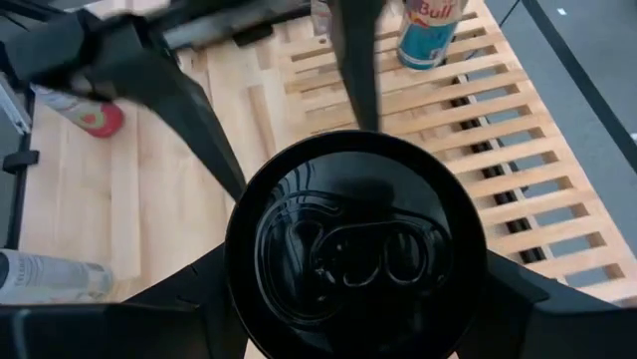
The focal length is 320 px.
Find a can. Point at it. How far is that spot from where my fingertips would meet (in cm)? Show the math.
Where the fingertips would meet: at (347, 237), depth ≈ 10.9 cm
Can: at (432, 16), depth ≈ 28.7 cm
Forward = object depth - fingertip depth = 28.7 - 10.9 = 17.8 cm
Right of the fingertips ≈ 9.4 cm
Down from the fingertips ≈ -16.6 cm
Total distance = sqrt(forward^2 + right^2 + down^2) = sqrt(17.8^2 + 9.4^2 + (-16.6)^2) = 26.1 cm
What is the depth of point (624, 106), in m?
1.370
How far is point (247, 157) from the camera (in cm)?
52.4
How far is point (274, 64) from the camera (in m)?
0.589
